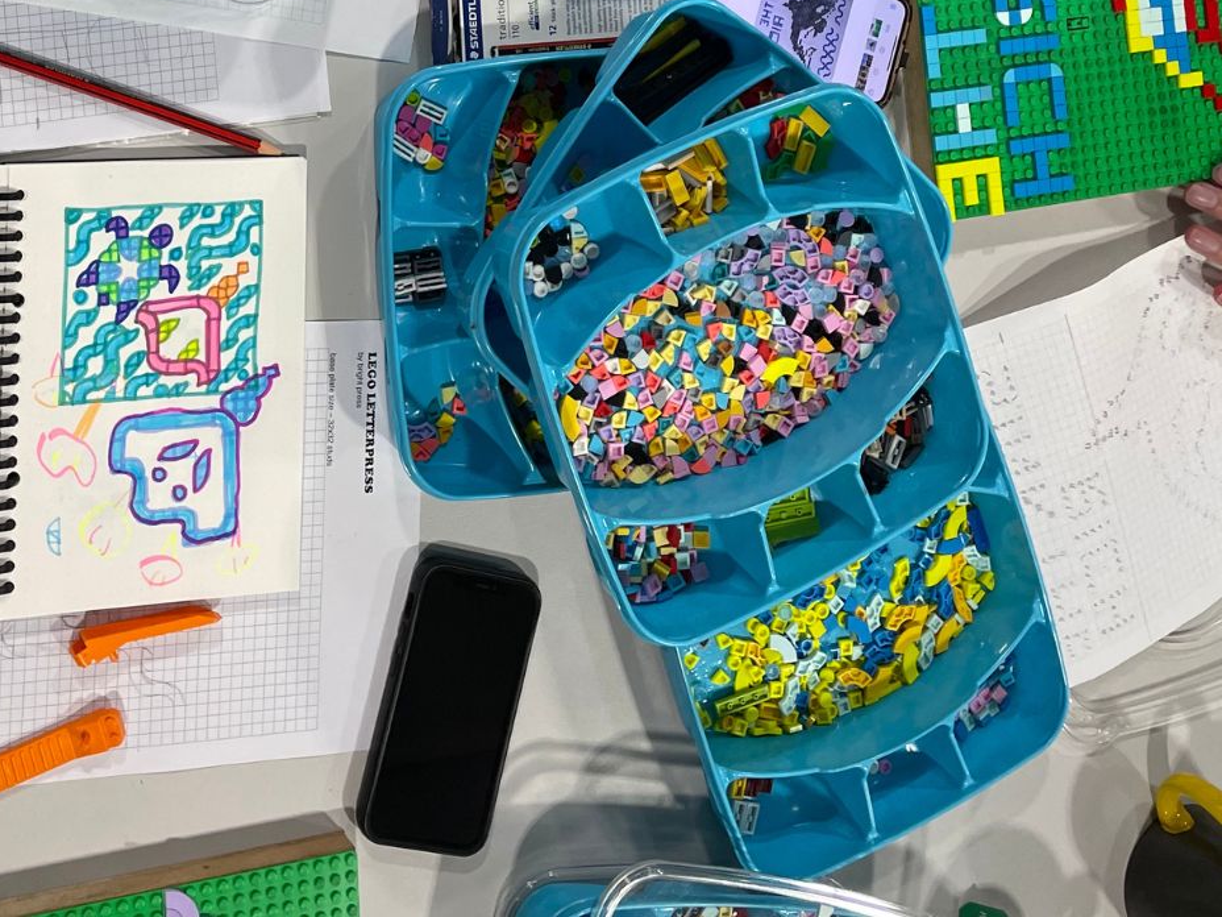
- Find the distance between the sketchbook page @ 158,380 and the camera. I need it in cm. Digits only.
= 96.2
- Give me the range from the camera to the black smartphone @ 449,704. I need it in cm. Digits only.
= 98.1
- How much is the distance from the red pencil @ 117,98 to the sketchbook page @ 158,380 in cm? Digits only.
= 13.9
- For this image, determine the depth of the red pencil @ 117,98. I need it in cm. Digits only.
= 94.8
- From where this photo was taken, how far away is point 350,127 in cm? Digits only.
= 97.9
- Length of the straight line joining point 1112,684 and the black smartphone @ 449,704 in cm? Digits only.
= 36.3
- From where this photo was taken, how far away is point 5,152 in cm? Digits only.
= 95.5
- What's the distance to point 1112,684 from the camera position in cm? Digits only.
= 105.7
